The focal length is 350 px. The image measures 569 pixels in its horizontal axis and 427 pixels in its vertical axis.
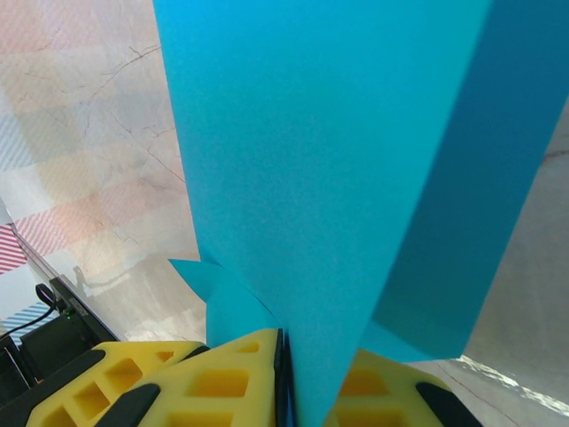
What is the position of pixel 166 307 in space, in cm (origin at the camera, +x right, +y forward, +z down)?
(-7.1, 21.8, 5.8)

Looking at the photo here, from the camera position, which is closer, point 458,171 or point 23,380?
point 458,171

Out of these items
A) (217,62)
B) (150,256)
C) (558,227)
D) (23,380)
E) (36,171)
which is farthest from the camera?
(23,380)

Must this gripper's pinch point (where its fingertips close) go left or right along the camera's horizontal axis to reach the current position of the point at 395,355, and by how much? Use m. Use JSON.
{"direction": "right", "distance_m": 0.030}

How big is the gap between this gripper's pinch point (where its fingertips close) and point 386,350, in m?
0.027

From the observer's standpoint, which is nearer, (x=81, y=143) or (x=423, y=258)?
(x=423, y=258)

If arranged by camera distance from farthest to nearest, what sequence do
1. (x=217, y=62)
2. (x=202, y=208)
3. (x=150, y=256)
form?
(x=150, y=256) → (x=202, y=208) → (x=217, y=62)

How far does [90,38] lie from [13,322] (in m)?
0.714

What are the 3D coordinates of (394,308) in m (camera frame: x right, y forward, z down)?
(0.029, 0.087, 0.023)

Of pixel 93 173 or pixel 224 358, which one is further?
pixel 93 173

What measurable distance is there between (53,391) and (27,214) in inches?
16.03

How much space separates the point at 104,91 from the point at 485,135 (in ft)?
0.517

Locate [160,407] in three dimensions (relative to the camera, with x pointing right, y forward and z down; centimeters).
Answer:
(-2.0, 5.7, 3.2)

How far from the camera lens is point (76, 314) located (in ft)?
1.376

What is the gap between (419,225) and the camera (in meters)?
0.075

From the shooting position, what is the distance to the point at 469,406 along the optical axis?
0.090 m

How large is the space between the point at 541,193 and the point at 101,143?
19.1cm

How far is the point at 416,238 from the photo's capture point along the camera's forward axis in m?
0.077

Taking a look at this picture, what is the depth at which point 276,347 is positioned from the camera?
79 millimetres

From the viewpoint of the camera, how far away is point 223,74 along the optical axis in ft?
0.269

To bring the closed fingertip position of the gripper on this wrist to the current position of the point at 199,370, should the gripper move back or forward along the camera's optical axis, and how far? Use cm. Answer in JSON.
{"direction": "back", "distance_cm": 2.4}

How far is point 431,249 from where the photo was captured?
7.6cm

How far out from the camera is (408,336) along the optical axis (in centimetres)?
9.0

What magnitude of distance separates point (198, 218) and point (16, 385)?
1.229 ft

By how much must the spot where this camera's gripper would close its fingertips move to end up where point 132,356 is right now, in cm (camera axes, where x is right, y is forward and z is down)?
(-5.6, 3.6, 1.7)

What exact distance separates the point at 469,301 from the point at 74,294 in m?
0.479

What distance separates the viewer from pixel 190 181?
0.401 ft
